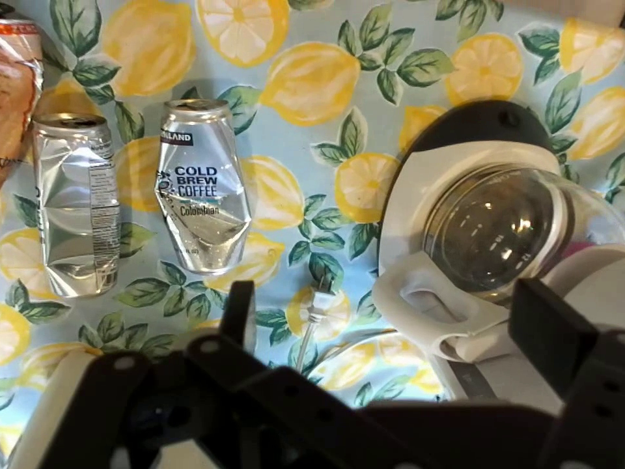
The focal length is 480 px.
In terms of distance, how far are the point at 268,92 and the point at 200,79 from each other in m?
0.059

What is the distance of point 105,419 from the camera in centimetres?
8.8

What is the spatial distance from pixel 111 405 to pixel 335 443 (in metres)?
0.046

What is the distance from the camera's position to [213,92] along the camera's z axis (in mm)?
411

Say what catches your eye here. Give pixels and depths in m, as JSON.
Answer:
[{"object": "coffee maker", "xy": [408, 208], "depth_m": 0.455}]

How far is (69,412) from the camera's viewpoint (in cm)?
9.0

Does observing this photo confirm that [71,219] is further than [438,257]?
No

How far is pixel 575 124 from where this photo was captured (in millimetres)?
504

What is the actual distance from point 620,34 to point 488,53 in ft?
0.460

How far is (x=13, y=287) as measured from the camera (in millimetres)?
451

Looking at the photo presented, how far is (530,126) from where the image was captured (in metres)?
0.458

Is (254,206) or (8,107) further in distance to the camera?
(254,206)

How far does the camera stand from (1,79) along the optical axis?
354mm

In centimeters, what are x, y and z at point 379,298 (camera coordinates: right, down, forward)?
(5.7, 5.5, 41.5)

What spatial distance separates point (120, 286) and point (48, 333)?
9.1cm

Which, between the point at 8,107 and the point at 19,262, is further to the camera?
the point at 19,262

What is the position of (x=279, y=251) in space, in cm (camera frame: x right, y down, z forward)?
(-3.4, 1.7, 49.2)

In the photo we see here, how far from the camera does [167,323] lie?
1.646ft
